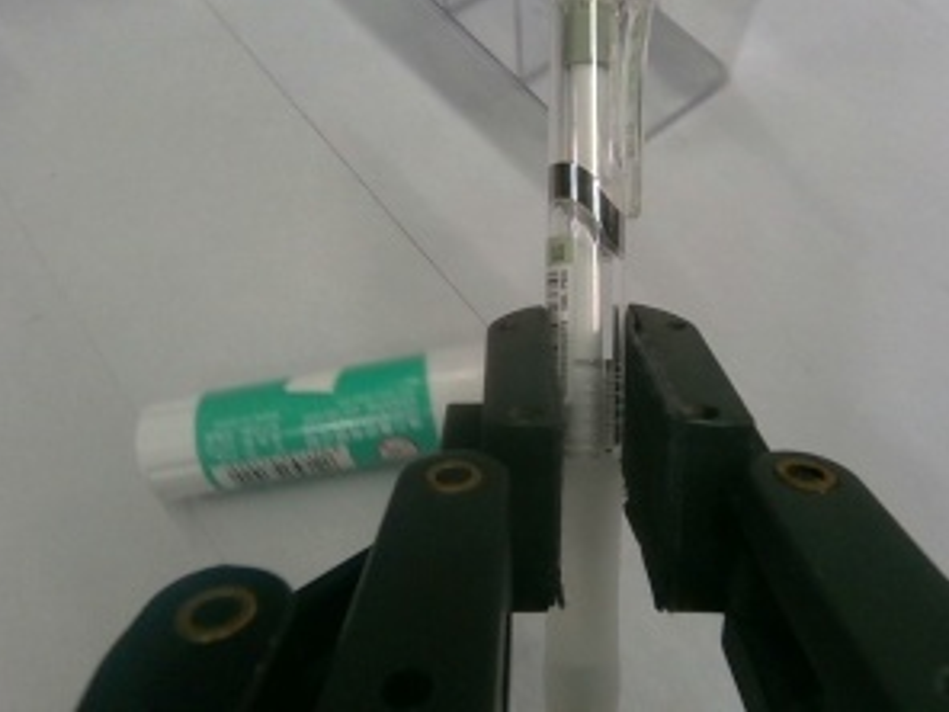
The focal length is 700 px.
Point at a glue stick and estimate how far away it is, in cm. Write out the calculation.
Pixel: (347, 418)
Edge pixels: (305, 377), (322, 472)
Apparent span = sqrt((322 - 305)^2 + (472 - 377)^2) = 97 px
True span ≈ 2.3 cm
Distance = focal length * true span / apparent span = 700 * 2.3 / 97 = 16.6 cm
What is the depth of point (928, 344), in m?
0.20
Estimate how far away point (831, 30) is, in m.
0.24
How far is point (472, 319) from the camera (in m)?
0.20
